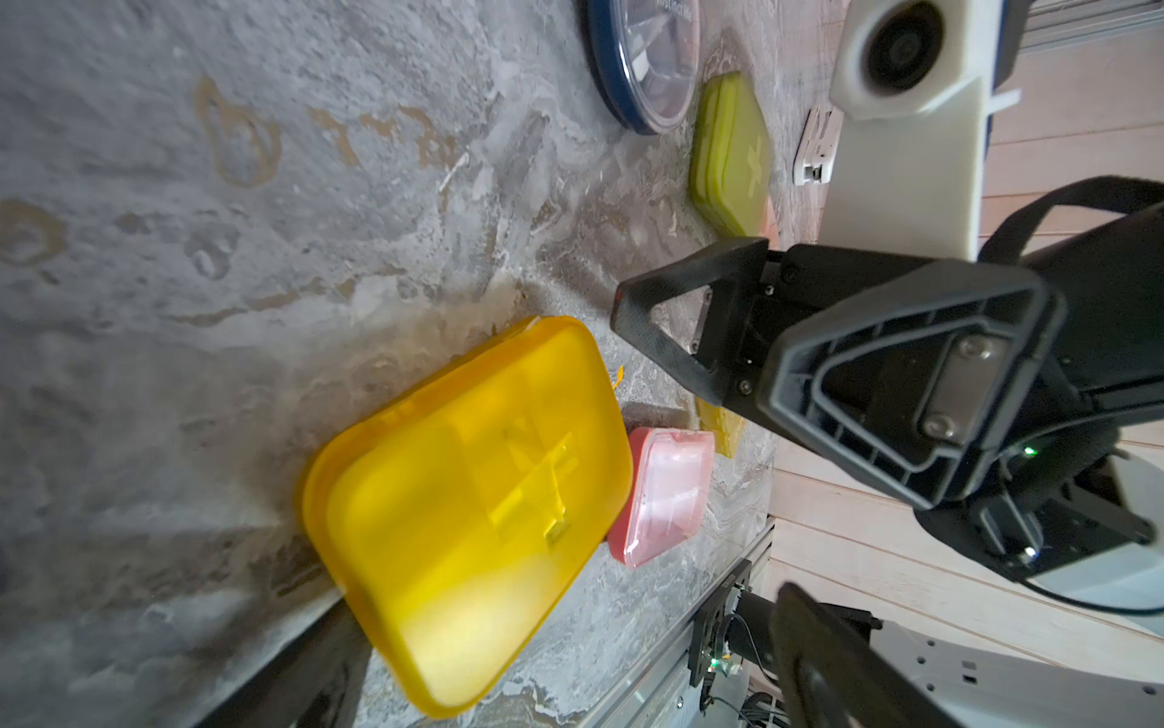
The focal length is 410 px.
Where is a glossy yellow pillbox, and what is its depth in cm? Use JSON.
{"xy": [462, 502], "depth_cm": 9.7}
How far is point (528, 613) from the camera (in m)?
0.12
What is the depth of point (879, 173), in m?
0.13
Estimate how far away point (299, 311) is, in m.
0.09
